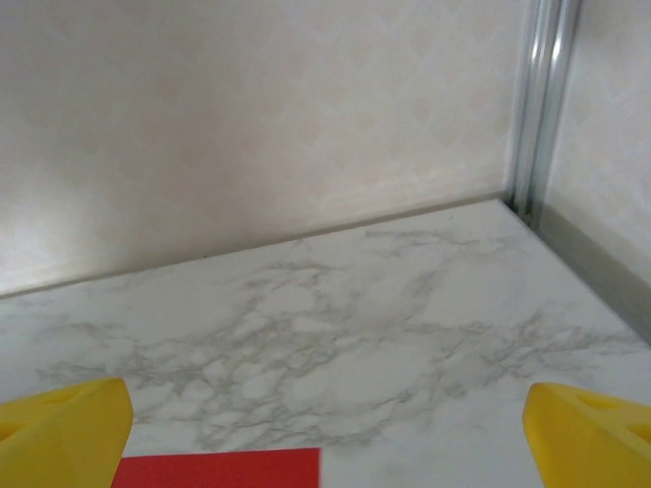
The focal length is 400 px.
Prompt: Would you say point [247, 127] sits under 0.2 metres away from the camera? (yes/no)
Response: no

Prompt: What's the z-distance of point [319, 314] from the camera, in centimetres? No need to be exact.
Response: 38 centimetres.

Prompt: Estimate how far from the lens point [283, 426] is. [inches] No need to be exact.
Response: The depth is 12 inches.

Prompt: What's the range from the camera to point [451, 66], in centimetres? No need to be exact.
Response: The depth is 41 centimetres.

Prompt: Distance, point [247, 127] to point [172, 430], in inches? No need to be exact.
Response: Around 11 inches, point to point.

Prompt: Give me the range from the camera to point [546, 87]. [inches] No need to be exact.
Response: Approximately 16 inches.

